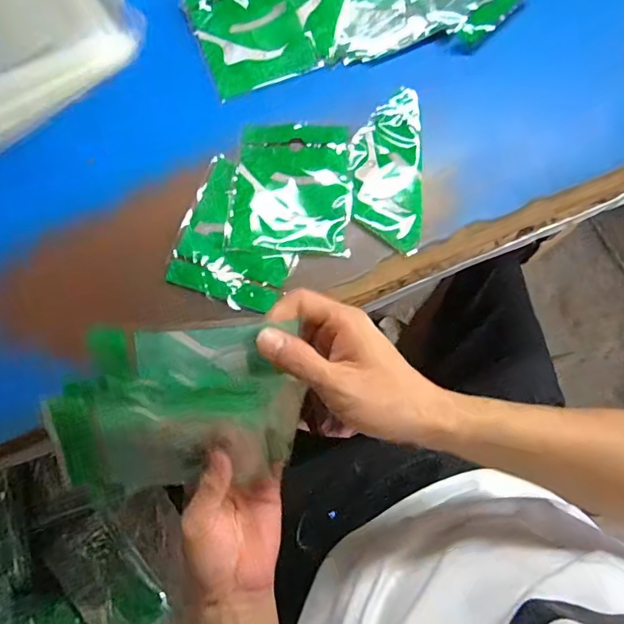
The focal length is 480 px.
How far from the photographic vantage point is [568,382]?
1.138m

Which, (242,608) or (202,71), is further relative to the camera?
(202,71)

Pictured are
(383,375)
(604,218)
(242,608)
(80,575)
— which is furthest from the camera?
(604,218)

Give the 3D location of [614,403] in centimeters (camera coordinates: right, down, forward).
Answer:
(69.1, 20.9, 110.1)

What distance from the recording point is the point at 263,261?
42.8 centimetres

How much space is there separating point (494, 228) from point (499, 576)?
28.3 cm

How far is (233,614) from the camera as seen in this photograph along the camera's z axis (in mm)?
353

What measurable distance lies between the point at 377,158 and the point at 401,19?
15.8cm

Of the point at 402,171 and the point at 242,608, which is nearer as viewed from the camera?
the point at 242,608

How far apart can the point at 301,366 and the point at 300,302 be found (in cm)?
4.9

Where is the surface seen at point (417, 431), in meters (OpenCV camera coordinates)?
(0.069, 0.077, 0.312)

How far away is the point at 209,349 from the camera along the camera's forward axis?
0.311 metres

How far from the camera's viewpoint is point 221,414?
325 mm

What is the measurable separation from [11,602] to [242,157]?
1.016 metres

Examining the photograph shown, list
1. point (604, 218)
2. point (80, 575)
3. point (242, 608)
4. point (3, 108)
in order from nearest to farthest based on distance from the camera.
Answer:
point (242, 608) < point (3, 108) < point (80, 575) < point (604, 218)

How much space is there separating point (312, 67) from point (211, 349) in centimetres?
32.4

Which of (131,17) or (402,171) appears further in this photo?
(131,17)

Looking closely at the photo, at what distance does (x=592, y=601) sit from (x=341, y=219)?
1.094 feet

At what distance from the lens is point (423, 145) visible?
1.480ft

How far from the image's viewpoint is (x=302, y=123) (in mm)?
464

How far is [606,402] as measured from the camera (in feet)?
3.660

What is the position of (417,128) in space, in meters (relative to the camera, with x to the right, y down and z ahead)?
(0.099, -0.172, 0.452)

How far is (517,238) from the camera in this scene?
1.467 feet
